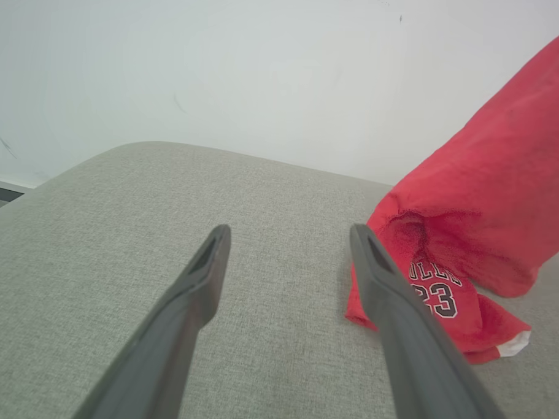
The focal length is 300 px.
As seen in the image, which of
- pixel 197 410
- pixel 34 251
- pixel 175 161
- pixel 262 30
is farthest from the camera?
pixel 262 30

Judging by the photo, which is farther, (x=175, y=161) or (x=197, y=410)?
(x=175, y=161)

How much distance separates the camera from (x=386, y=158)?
628 millimetres

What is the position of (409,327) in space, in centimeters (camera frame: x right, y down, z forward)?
(3.1, 2.8, 6.8)

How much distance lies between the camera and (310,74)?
57.9 cm

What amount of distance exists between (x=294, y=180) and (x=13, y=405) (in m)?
0.347

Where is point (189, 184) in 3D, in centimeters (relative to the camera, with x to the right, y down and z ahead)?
(-10.8, -3.0, 36.5)

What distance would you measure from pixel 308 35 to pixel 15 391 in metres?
0.613

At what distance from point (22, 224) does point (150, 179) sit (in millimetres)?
135

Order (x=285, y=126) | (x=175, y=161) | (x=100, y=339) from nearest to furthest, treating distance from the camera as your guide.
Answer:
(x=100, y=339), (x=175, y=161), (x=285, y=126)

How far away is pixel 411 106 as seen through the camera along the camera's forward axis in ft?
1.894

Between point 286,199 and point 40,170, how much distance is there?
73.3cm

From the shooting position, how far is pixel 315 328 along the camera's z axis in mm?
213

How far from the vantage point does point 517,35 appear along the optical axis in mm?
503

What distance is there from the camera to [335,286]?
24.7cm

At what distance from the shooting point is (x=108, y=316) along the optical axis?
7.97 inches

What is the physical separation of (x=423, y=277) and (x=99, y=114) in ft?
2.376

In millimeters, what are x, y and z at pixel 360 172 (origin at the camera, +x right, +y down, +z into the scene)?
(179, -81, 650)

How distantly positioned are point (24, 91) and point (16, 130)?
0.343 ft

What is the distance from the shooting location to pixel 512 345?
214 millimetres

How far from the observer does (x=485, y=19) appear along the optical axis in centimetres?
50.1

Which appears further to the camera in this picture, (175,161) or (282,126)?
(282,126)

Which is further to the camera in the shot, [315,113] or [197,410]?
[315,113]
